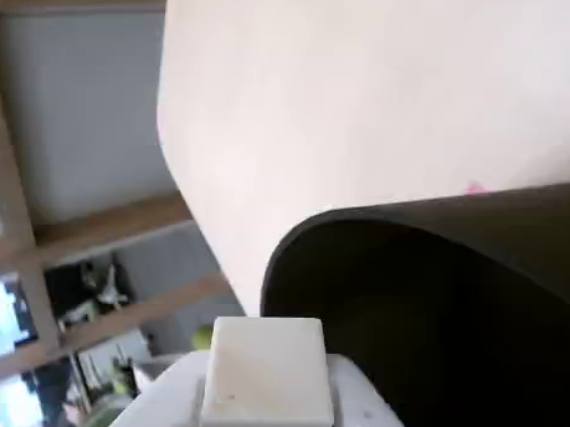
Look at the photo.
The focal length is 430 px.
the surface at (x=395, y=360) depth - 6.9 inches
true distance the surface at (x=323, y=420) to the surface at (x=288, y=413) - 0.3 inches
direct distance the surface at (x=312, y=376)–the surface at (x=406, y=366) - 3.7 inches
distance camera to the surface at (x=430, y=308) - 7.3 inches
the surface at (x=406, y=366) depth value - 7.0 inches
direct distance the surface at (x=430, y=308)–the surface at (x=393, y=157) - 2.7 inches
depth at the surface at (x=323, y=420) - 3.4 inches
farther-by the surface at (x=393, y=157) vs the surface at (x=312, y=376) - 4.6 inches
